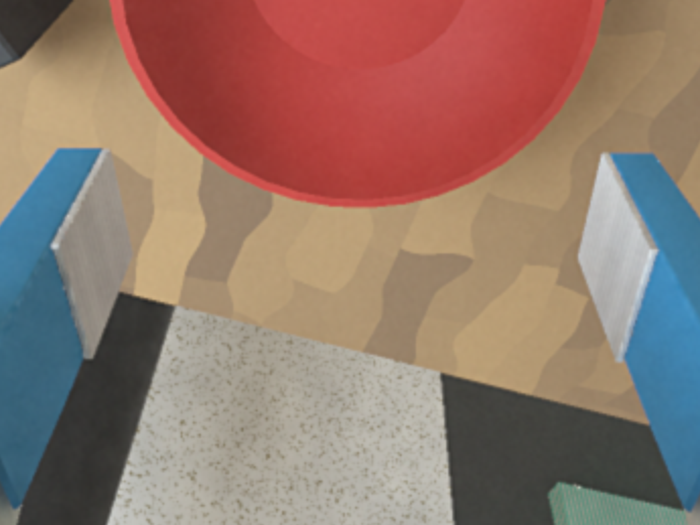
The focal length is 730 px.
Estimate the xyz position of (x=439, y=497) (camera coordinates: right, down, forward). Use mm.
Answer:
(83, 215, 708)

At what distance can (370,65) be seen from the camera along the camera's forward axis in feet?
0.70

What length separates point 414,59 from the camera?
0.21 meters

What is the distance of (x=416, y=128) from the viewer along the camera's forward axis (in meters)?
0.21

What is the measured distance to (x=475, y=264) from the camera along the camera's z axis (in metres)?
0.27

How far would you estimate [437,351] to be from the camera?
30.2 cm

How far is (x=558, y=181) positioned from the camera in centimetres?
24.4

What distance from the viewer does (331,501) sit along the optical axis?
66.9cm

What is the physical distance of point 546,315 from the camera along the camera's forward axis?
286mm

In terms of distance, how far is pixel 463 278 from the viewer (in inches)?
10.82
